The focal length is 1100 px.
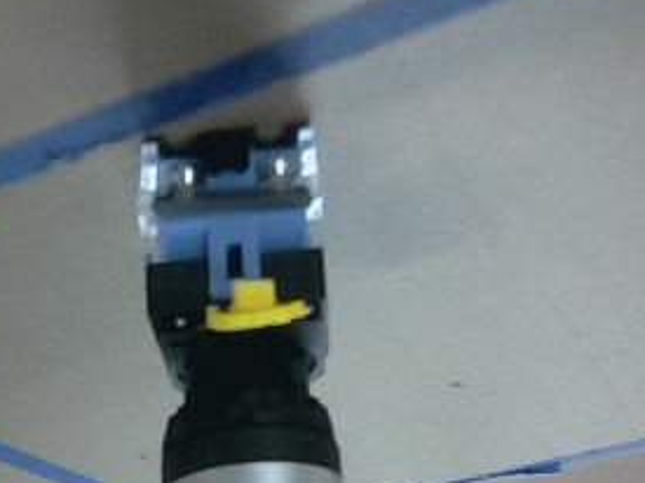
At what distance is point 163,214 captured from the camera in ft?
0.594

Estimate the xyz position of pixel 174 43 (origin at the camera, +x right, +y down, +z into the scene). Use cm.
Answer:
(-2.2, -3.0, 16.5)

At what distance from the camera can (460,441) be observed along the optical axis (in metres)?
0.345

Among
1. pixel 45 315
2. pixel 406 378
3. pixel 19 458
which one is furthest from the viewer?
pixel 19 458

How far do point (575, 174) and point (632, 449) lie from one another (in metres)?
0.188

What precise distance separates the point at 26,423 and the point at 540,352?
140 millimetres

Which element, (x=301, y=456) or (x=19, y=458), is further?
(x=19, y=458)

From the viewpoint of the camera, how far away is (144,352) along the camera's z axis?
0.264 metres

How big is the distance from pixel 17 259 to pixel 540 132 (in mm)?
105

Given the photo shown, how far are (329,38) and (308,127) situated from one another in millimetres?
23

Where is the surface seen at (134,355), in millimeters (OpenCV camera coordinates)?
(-45, 28, 265)

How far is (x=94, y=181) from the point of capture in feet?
0.644

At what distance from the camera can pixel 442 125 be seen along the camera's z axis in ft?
0.619

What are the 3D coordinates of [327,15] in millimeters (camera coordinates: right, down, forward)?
(1, -33, 161)

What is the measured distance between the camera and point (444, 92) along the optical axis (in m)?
0.180

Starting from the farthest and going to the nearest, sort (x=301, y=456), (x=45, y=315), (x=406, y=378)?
(x=406, y=378)
(x=45, y=315)
(x=301, y=456)

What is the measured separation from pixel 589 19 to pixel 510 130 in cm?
3.0

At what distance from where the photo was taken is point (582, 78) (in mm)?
180

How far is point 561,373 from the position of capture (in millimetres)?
300

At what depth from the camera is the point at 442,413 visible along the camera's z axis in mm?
321

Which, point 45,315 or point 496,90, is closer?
point 496,90

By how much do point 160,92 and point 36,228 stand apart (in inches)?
1.96

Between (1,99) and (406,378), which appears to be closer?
(1,99)
